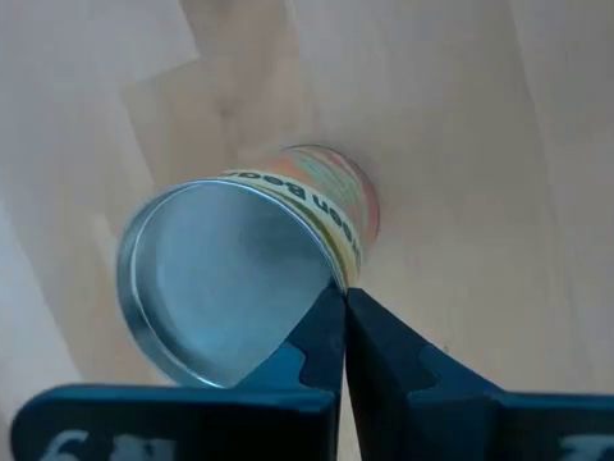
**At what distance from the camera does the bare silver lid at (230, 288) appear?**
Maybe 13 cm.

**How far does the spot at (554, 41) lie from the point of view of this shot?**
Roughly 18 cm from the viewpoint.

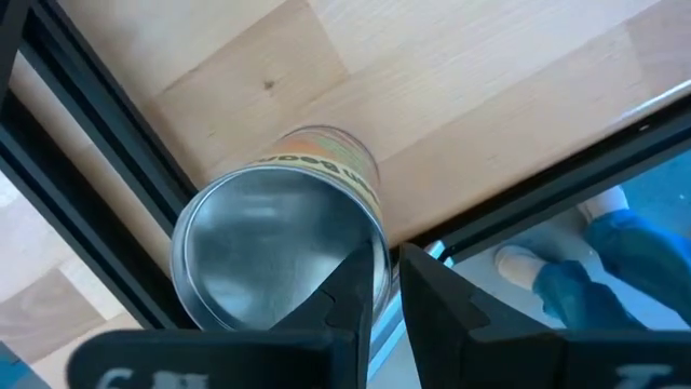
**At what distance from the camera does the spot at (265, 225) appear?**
Maybe 12 cm.

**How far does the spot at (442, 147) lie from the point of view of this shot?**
Roughly 20 cm from the viewpoint.

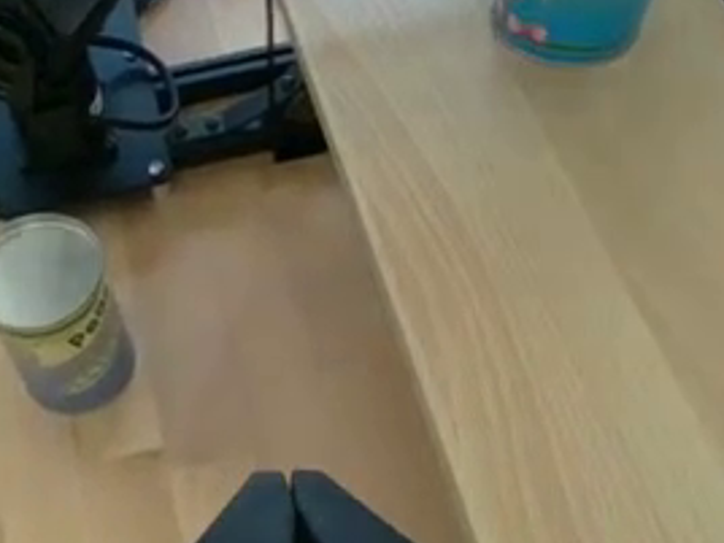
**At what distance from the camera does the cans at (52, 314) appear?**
Maybe 40 cm.

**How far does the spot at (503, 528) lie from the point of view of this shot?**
Roughly 30 cm from the viewpoint.

